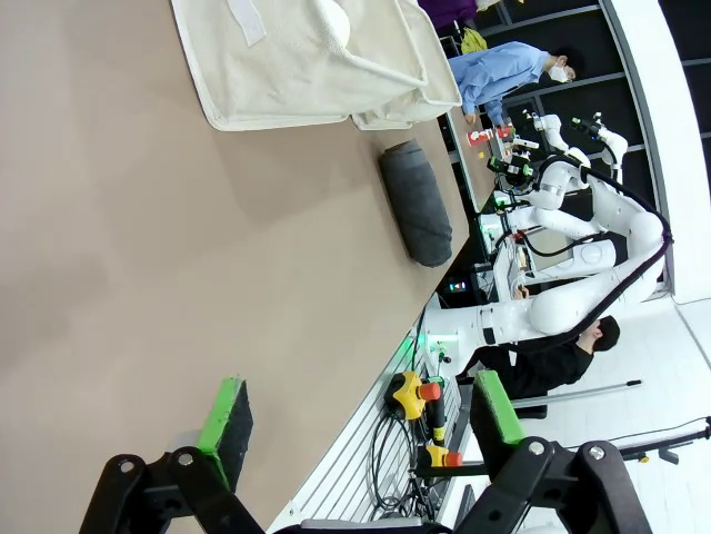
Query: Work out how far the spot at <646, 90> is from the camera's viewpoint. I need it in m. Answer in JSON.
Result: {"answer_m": 2.975}
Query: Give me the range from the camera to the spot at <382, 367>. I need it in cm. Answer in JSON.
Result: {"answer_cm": 52.1}
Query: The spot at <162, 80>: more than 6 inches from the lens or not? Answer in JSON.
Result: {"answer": true}
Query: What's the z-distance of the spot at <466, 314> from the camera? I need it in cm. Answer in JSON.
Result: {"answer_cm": 104.4}
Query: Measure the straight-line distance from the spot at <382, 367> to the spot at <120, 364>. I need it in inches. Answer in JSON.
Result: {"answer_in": 14.1}
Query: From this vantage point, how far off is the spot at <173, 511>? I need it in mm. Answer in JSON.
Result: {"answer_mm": 93}
